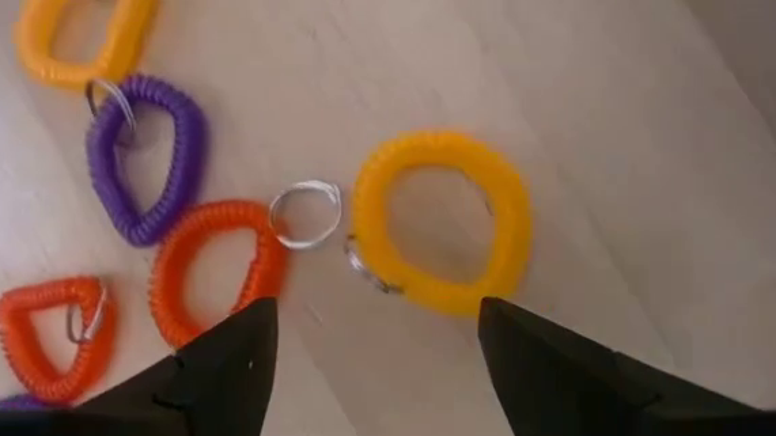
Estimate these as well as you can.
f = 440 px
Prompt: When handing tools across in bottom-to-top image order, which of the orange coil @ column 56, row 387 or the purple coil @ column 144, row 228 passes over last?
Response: the purple coil

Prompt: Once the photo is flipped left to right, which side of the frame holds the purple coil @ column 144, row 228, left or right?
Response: right

